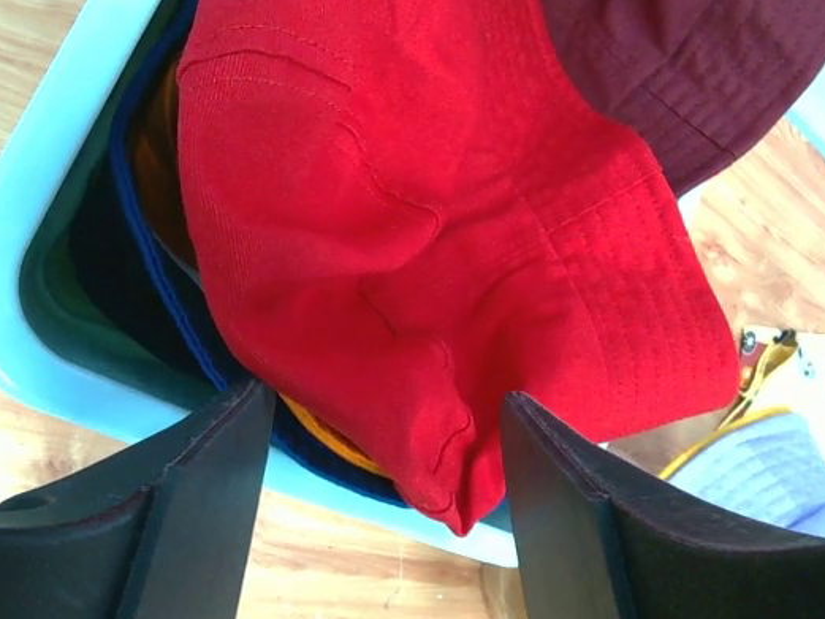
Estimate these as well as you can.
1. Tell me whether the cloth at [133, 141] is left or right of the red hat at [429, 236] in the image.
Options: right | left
left
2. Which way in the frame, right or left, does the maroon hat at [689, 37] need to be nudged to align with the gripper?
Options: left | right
left
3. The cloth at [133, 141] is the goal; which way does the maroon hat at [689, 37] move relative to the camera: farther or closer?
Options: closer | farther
closer
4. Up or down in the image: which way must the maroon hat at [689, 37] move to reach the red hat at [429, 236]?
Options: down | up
down
